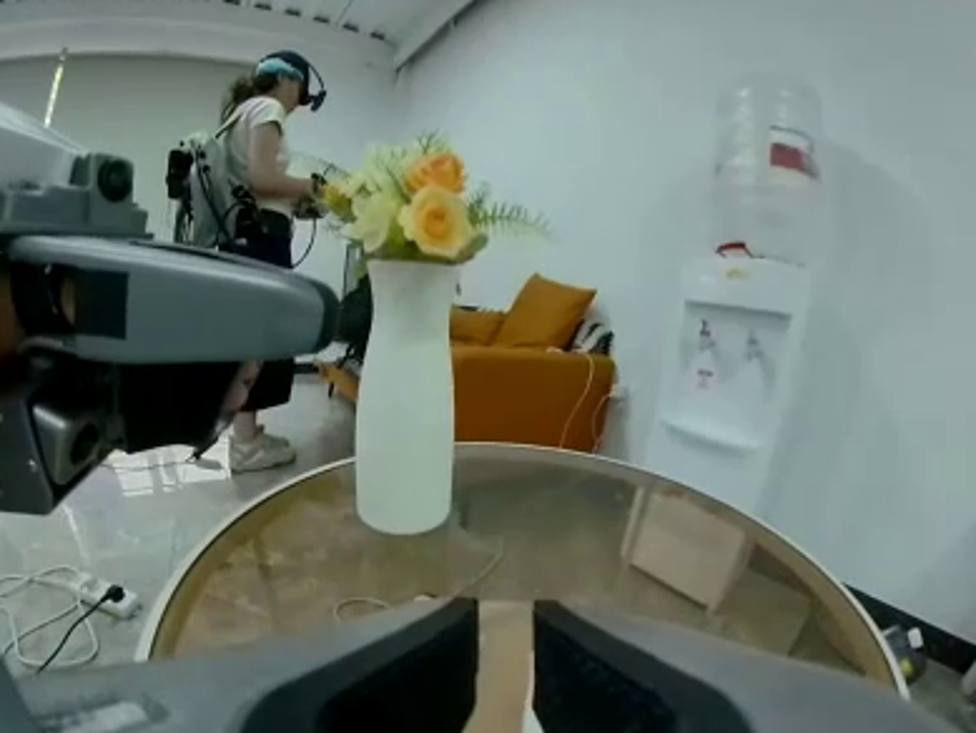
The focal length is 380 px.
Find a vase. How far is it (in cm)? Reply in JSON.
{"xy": [407, 385], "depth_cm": 30.2}
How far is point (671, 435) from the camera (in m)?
0.897
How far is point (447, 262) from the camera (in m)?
0.284
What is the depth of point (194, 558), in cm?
24.3
